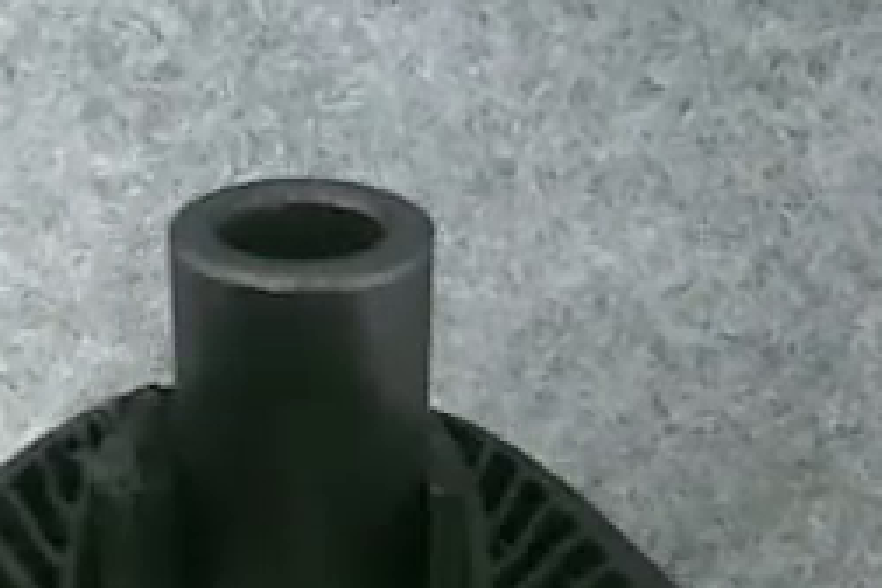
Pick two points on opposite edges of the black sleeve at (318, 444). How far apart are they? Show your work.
Real span ~ 2.0 cm
Endpoints: (176, 444), (428, 444)
Span in the image = 428 - 176 = 252 px
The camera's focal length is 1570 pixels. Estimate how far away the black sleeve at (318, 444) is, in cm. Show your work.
Distance = focal length * real span / span in the image = 1570 * 2.0 / 252 = 12.5 cm
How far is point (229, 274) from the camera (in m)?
0.115
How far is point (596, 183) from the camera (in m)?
0.230
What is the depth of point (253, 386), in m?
0.117
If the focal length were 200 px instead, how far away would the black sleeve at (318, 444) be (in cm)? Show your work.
Distance = focal length * real span / span in the image = 200 * 2.0 / 252 = 1.6 cm
